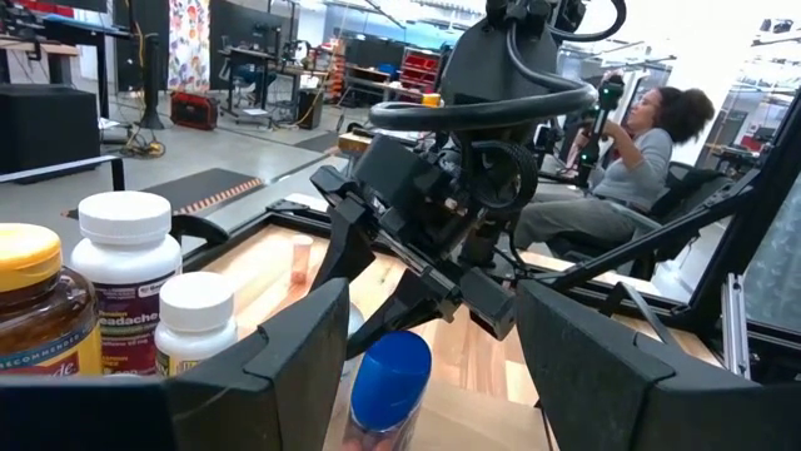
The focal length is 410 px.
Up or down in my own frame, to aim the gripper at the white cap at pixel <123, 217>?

down

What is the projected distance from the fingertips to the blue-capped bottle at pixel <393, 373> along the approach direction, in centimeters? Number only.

8.5

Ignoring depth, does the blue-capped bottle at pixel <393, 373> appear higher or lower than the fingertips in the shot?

lower

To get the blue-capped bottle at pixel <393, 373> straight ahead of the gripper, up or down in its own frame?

down

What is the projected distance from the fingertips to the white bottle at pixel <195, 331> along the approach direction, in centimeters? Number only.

11.3

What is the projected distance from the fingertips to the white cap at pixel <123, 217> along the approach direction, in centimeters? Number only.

13.9

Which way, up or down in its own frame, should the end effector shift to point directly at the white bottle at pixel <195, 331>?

down

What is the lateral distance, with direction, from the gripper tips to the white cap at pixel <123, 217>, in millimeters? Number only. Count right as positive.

-184

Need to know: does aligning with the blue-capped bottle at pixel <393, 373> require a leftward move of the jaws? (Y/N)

Y

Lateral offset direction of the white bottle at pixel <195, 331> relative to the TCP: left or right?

left

